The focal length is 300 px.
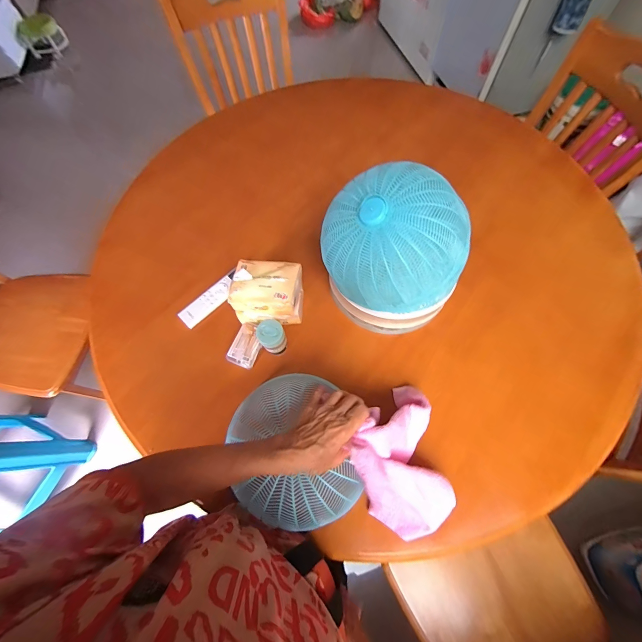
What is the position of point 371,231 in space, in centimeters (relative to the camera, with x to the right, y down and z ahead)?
(7.5, -13.2, 43.8)

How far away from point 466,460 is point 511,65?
74.07 inches

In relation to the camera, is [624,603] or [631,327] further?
[624,603]

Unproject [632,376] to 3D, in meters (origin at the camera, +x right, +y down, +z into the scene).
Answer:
(0.569, 0.102, 0.543)

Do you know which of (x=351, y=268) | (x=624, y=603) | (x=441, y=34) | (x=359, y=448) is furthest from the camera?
(x=441, y=34)

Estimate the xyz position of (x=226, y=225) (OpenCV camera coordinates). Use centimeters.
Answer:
(-24.1, -24.3, 75.9)

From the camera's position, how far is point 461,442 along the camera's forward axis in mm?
521

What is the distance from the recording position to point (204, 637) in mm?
202

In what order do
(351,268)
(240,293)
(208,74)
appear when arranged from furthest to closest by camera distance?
(208,74)
(240,293)
(351,268)

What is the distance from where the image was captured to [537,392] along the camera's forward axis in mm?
544

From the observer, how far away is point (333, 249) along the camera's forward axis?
47.3 cm

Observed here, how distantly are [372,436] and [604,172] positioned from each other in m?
0.974

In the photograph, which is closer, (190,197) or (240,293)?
(240,293)

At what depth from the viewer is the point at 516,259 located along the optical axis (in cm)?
64.4

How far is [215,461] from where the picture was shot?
343 mm

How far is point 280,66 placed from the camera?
45.23 inches

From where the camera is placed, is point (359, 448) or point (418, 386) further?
point (418, 386)

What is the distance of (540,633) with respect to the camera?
656 millimetres

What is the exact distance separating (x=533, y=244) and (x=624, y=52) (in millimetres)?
575

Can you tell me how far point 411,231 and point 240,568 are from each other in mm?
444

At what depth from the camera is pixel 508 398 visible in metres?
0.542

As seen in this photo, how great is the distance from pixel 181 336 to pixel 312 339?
27.1 centimetres

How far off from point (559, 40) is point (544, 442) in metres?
1.889
